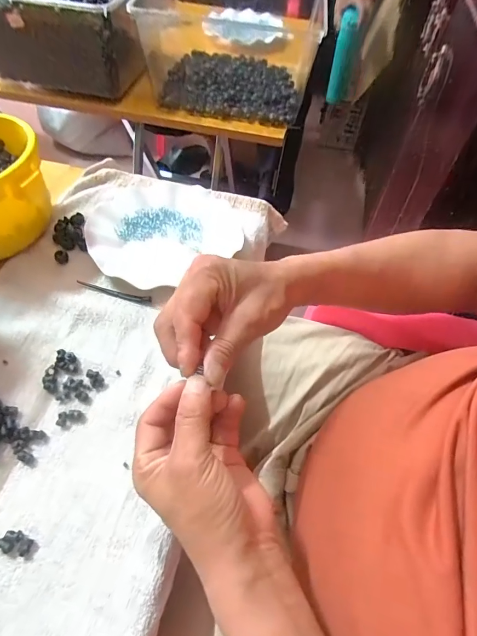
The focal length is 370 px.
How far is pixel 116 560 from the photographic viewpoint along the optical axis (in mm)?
270

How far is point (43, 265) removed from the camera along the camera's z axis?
17.37 inches

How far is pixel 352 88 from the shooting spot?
1.515m

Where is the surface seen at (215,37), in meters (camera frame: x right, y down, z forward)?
(-0.050, -0.606, 0.869)

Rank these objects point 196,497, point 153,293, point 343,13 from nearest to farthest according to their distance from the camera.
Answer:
point 196,497, point 153,293, point 343,13

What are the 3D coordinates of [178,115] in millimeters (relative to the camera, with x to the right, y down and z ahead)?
(-107, -356, 697)

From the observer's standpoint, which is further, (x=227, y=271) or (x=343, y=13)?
(x=343, y=13)

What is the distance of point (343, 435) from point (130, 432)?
19.1cm

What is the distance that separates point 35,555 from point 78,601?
0.049 metres

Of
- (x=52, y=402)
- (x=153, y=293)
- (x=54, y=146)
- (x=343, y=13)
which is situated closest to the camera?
(x=52, y=402)

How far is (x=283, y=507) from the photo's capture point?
1.156 ft

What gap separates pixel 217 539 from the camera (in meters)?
0.208

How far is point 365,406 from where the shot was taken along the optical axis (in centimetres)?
31.6

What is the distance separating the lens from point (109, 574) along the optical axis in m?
0.265

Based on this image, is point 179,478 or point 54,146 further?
point 54,146

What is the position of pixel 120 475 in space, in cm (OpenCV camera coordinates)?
(-10.2, 13.8, 30.9)

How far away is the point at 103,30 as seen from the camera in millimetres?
612

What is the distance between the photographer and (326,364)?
0.433 meters

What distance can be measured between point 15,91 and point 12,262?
1.521ft

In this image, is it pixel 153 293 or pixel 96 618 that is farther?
pixel 153 293

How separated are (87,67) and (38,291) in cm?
47.3

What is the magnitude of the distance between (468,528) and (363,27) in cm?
142.5

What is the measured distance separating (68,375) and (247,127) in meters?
0.547
